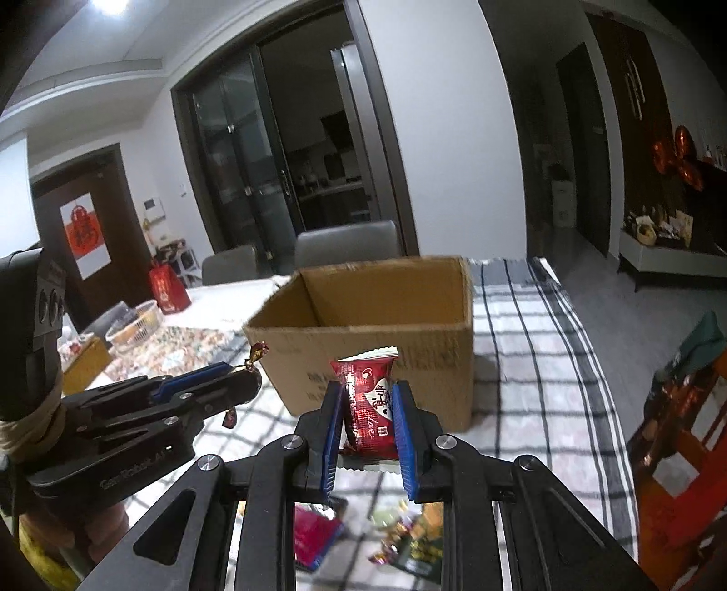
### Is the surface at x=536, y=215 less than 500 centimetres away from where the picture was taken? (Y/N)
Y

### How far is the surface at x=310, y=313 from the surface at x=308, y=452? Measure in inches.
Around 13.6 inches

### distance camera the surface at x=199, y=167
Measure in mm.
Around 1640 millimetres

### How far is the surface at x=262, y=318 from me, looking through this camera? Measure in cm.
Around 31.2 centimetres

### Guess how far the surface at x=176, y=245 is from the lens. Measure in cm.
Around 191.0 centimetres

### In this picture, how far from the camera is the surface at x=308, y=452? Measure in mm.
Around 78 millimetres

